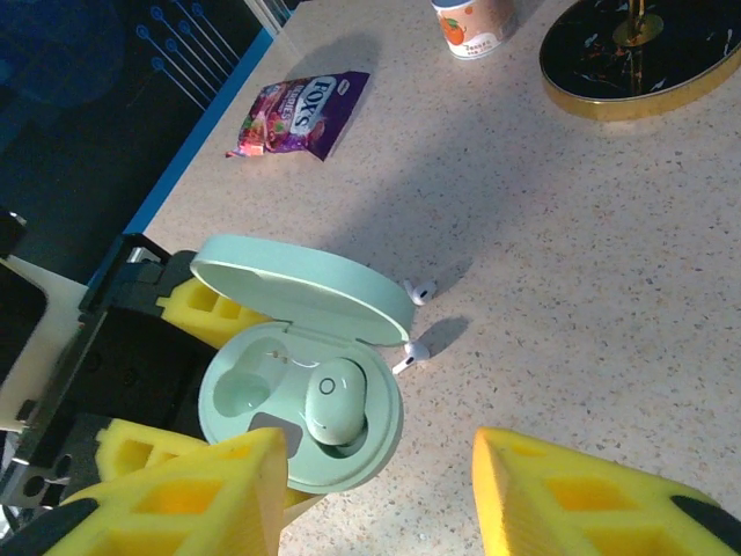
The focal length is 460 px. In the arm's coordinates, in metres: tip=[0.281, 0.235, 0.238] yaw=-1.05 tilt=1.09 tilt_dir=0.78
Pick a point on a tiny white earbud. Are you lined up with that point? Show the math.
Tiny white earbud: pixel (418, 352)
Going straight down, the gripper lands at: (551, 524)
Gap right in the picture ≈ -0.069 m
Gap up in the picture ≈ 0.118 m
Picture right, in the arm's axes = (cos(yaw), sin(yaw)) = (cos(-1.05), sin(-1.05)) = (0.498, -0.867)
Picture up, in the arm's axes = (-sin(yaw), cos(yaw)) = (0.867, 0.498)
Move = gap right × picture right + gap up × picture up = -0.069 × (0.498, -0.867) + 0.118 × (0.867, 0.498) = (0.068, 0.119) m
Goal = tip + move = (0.281, 0.235) + (0.068, 0.119) = (0.349, 0.354) m
Distance to move = √(0.068² + 0.119²) = 0.137 m
Lined up (within 0.02 m)? 0.137 ≥ 0.02, so no
